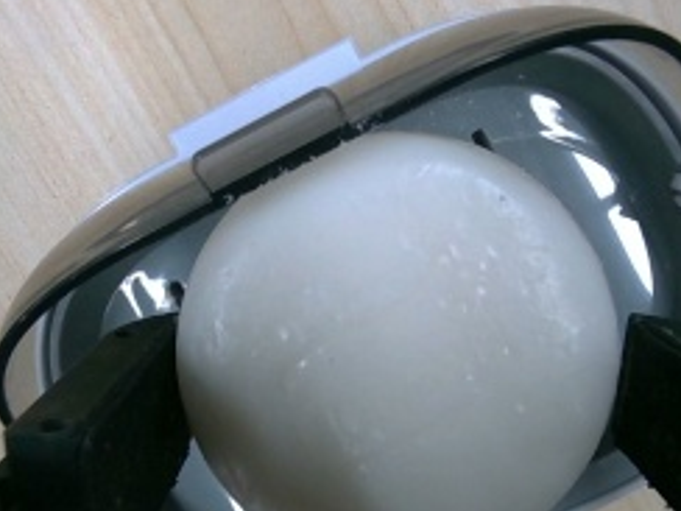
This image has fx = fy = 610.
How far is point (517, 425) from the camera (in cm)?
7.7
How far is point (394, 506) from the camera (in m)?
0.08
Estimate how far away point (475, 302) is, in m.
0.07
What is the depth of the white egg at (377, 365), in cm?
8.1
